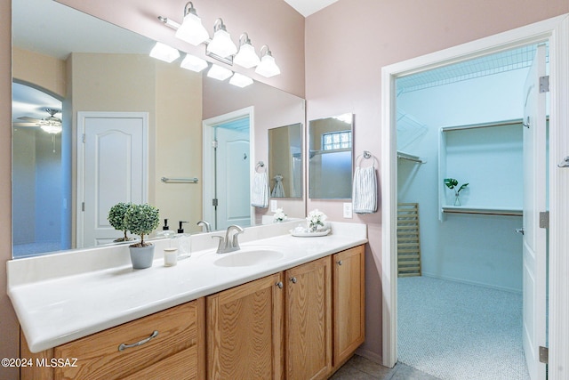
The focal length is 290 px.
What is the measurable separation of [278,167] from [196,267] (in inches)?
47.9

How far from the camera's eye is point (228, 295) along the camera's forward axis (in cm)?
117

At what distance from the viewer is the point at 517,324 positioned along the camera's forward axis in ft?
8.30

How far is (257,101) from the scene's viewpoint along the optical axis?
85.6 inches

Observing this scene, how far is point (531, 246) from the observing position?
176cm

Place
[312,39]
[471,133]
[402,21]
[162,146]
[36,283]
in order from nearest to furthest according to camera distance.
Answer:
[36,283] → [162,146] → [402,21] → [312,39] → [471,133]

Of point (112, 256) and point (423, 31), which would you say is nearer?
point (112, 256)

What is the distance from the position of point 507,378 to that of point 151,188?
7.96 ft

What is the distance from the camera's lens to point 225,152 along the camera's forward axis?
1996 mm

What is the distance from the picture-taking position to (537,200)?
62.5 inches

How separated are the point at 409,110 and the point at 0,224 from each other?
4184mm

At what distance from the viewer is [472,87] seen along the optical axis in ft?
11.5

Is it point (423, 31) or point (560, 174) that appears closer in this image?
point (560, 174)

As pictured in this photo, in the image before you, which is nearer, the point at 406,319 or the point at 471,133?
the point at 406,319

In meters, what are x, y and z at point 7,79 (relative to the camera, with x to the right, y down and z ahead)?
(-1.07, -0.43, 1.13)

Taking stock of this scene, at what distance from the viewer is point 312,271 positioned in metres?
1.62

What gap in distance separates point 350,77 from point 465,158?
2.27 meters

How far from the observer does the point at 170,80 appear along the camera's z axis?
64.9 inches

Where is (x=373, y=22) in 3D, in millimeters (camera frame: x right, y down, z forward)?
(641, -1199, 2090)

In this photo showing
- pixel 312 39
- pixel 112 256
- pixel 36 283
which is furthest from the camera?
pixel 312 39

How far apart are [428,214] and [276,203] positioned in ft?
8.14

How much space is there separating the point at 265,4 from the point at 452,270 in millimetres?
3622

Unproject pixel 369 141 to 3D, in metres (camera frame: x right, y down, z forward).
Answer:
(0.62, -0.35, 2.12)
